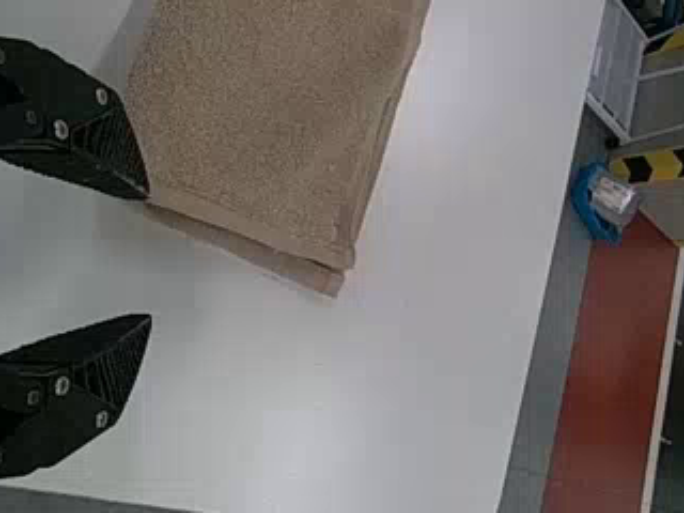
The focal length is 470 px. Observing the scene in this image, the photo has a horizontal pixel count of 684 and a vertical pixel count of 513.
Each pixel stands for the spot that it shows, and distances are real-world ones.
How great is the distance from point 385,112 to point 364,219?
0.253 feet

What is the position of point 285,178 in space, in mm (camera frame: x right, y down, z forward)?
(-34, -47, 277)

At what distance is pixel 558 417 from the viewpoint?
1922mm

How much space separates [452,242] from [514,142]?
4.78 inches

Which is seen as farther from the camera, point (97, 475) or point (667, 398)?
point (667, 398)

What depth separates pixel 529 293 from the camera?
0.423m

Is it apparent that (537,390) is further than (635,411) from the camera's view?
No

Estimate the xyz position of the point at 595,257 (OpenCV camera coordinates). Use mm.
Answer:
(1112, 5, 2108)

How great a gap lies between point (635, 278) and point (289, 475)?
99.05 inches

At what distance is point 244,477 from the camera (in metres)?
0.262

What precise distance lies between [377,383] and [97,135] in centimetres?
24.1

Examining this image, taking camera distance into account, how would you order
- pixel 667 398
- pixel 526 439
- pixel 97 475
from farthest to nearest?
pixel 667 398, pixel 526 439, pixel 97 475

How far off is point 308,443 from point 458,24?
336 millimetres

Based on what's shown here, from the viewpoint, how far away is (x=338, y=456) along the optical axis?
0.300m

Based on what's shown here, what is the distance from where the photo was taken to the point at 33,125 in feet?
0.394

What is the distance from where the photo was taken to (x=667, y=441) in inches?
100.44

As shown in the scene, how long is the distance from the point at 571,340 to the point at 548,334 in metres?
0.183

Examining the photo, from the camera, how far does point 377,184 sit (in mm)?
325

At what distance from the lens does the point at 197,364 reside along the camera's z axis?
24.8 centimetres

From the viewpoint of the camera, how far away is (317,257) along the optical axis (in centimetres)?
28.8

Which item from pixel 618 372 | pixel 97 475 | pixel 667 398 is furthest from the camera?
pixel 667 398

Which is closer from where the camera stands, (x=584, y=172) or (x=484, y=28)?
(x=484, y=28)

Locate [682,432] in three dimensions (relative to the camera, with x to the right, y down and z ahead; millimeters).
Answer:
(1869, 971, 2660)
